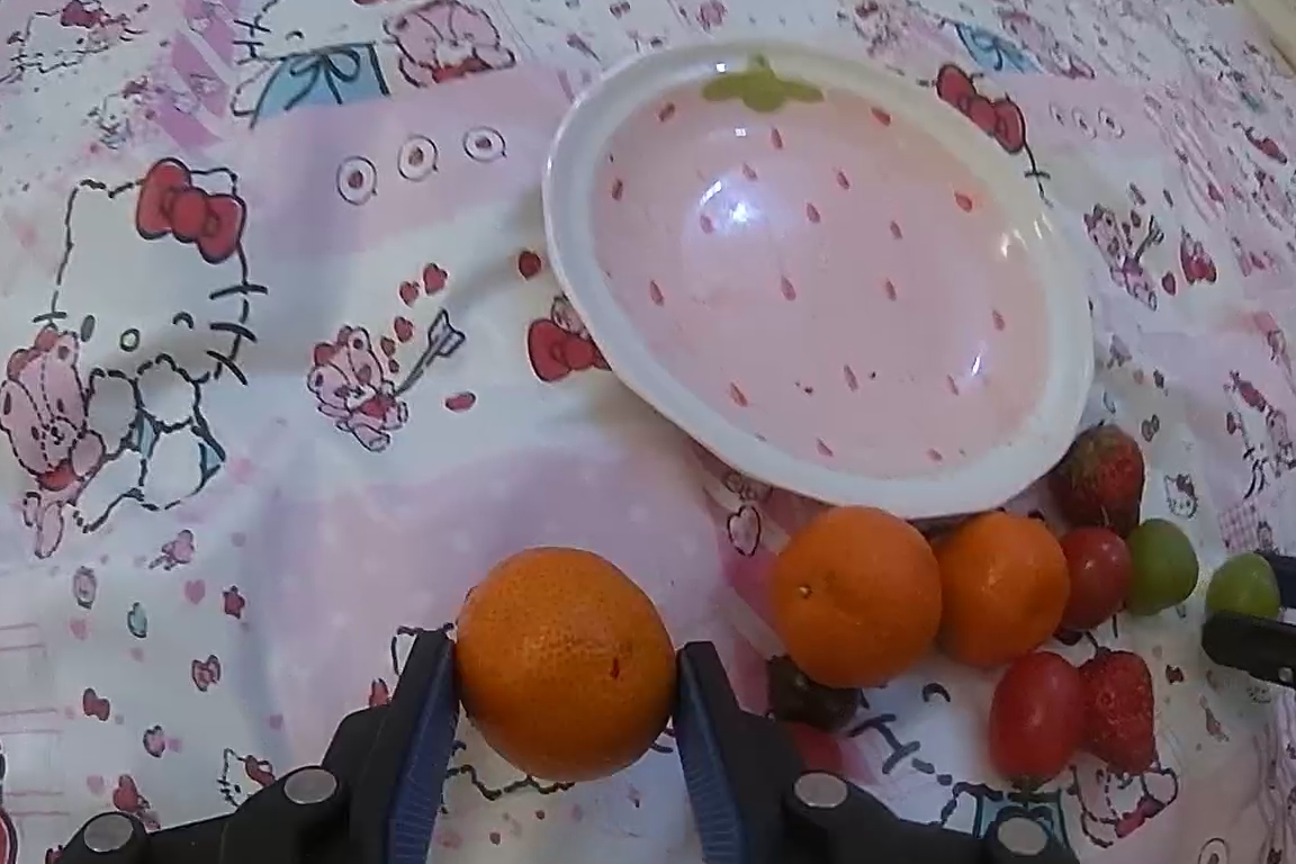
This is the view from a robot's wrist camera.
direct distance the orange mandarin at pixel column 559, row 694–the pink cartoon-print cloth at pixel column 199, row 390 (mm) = 154
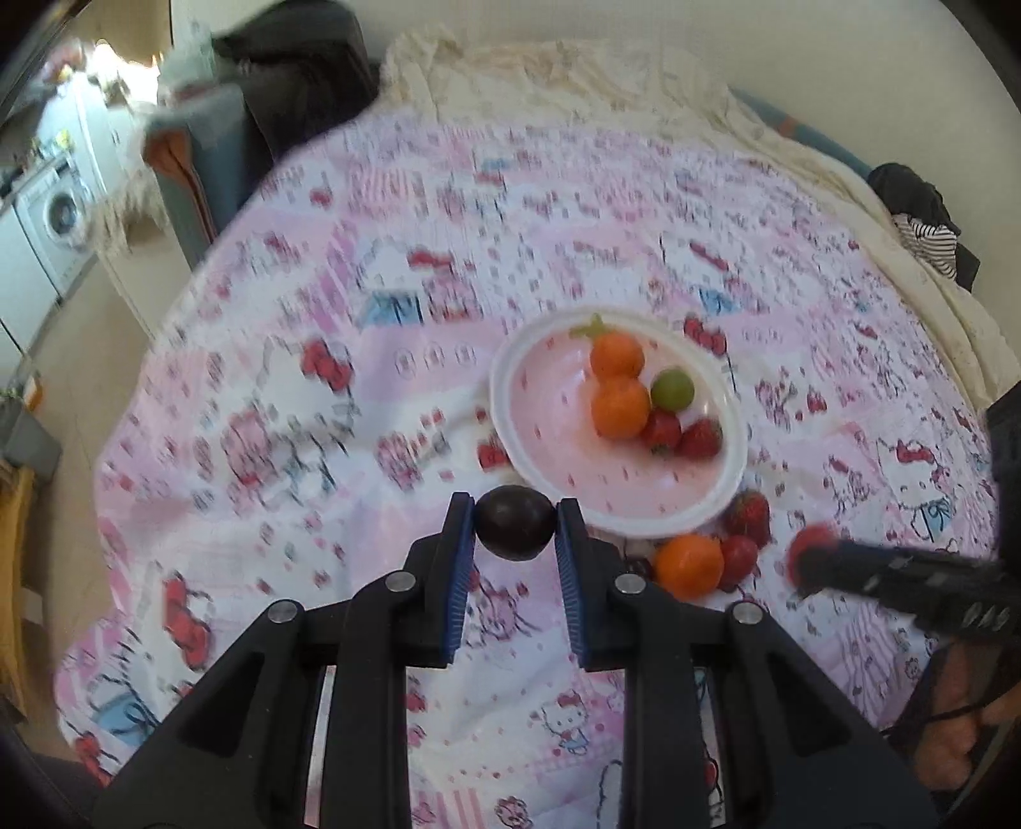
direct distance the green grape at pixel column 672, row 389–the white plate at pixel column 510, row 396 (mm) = 114
